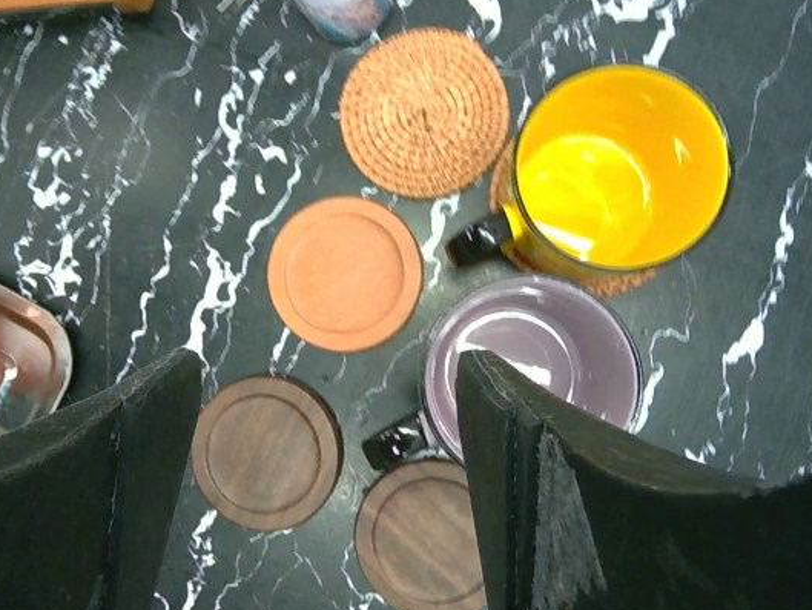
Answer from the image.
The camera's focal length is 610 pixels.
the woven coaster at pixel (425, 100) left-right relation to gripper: right
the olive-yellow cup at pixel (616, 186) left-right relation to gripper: right
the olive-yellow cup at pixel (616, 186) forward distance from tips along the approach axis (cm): 16
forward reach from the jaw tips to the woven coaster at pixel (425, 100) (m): 0.22
